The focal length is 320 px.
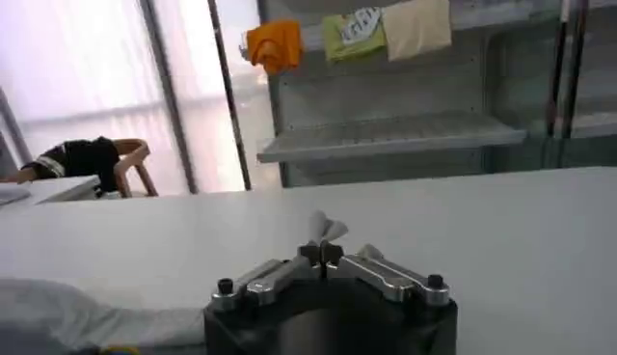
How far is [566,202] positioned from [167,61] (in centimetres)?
190.4

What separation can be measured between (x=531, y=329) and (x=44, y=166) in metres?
2.051

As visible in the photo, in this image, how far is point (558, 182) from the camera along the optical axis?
484mm

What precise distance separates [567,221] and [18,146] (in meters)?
2.950

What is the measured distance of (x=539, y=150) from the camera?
96.5cm

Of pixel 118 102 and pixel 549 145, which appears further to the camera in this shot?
pixel 118 102

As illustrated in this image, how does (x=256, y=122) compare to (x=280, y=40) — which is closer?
(x=280, y=40)

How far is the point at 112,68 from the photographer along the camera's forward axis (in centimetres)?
186.9

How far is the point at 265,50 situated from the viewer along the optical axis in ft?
3.398

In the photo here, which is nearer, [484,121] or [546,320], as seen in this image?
[546,320]

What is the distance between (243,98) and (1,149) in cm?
191.3

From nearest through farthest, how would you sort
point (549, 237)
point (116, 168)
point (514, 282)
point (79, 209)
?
1. point (514, 282)
2. point (549, 237)
3. point (79, 209)
4. point (116, 168)

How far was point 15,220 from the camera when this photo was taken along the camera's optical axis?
656 millimetres

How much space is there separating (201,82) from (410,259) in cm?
171.5

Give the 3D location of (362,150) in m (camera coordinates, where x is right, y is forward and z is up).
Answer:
(0.173, 1.091, 0.111)

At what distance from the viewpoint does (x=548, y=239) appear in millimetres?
353

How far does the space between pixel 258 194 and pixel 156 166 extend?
1.690 meters

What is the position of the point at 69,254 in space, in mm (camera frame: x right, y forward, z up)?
(-361, 470, -105)

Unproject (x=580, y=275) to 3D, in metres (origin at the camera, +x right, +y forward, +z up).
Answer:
(0.250, 0.294, -0.085)

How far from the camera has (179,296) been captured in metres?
0.343

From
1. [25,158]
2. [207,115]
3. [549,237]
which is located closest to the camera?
[549,237]

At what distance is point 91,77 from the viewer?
1.916 metres

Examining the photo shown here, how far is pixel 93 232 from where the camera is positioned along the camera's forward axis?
53.2 centimetres
